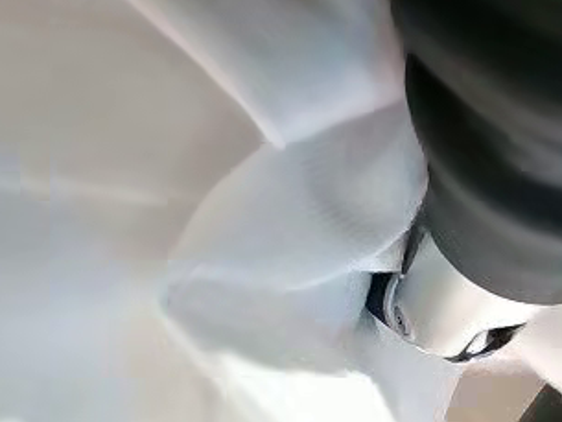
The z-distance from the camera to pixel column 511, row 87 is 5.8 centimeters.
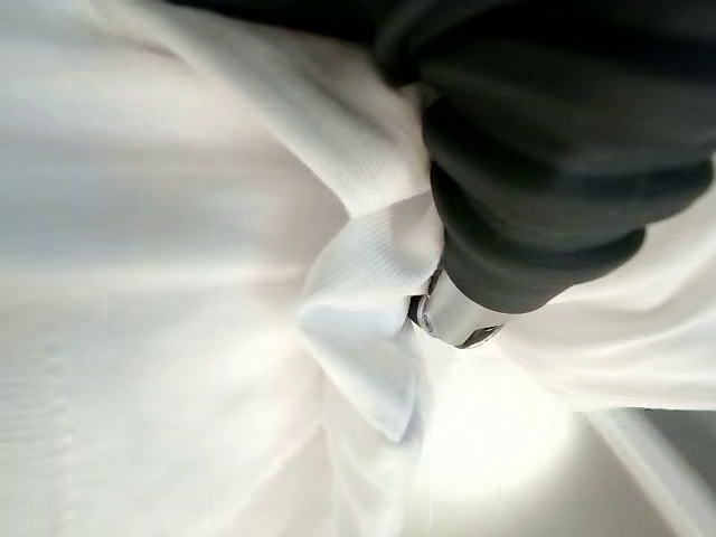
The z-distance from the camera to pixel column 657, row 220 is 5.9 centimeters.
